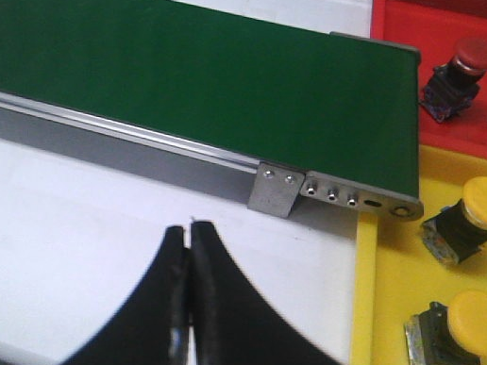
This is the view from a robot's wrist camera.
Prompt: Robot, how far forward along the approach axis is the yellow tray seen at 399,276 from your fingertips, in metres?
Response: 0.196 m

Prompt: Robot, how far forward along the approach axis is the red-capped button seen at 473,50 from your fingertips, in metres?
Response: 0.295 m

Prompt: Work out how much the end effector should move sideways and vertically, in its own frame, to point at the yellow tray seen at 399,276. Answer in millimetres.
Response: Right 157 mm, down 154 mm

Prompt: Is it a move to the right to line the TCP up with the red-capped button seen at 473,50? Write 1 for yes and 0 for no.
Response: 1

